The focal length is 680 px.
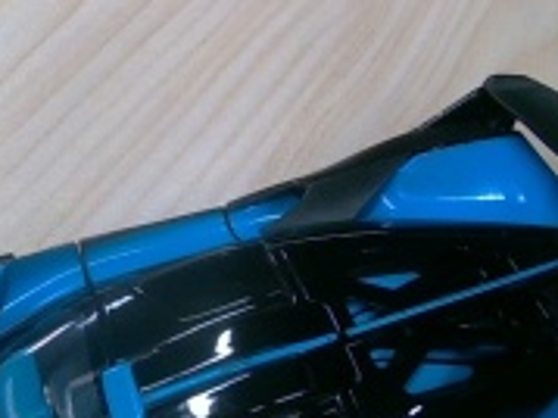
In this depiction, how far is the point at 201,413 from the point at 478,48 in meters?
0.126

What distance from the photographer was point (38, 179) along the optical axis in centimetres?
13.7

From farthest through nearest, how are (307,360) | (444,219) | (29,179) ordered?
(29,179) > (444,219) > (307,360)

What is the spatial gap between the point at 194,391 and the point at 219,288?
16 millimetres

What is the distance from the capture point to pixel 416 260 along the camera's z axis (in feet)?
0.342

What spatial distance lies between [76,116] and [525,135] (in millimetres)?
90

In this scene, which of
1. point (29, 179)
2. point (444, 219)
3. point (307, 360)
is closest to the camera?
point (307, 360)

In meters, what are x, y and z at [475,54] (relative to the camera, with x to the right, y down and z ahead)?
(0.047, -0.037, 0.173)

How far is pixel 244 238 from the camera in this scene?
0.351ft

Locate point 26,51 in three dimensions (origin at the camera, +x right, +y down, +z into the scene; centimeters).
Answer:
(-6.0, -3.7, 15.5)

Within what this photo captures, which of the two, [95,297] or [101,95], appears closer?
[95,297]

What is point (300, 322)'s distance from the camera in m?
0.091

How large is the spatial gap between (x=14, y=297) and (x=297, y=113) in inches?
3.16

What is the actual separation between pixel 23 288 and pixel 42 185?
4.2cm

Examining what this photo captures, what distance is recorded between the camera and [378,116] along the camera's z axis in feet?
0.519

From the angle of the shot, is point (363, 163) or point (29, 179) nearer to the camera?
point (363, 163)

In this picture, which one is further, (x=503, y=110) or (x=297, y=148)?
(x=297, y=148)

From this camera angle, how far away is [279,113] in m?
0.155

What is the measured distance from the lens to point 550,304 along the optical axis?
0.343ft

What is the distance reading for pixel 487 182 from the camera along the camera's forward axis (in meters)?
0.115

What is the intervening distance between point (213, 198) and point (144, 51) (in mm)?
44

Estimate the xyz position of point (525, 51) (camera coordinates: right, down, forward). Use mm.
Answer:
(59, -38, 176)

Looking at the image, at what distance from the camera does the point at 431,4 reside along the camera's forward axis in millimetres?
181
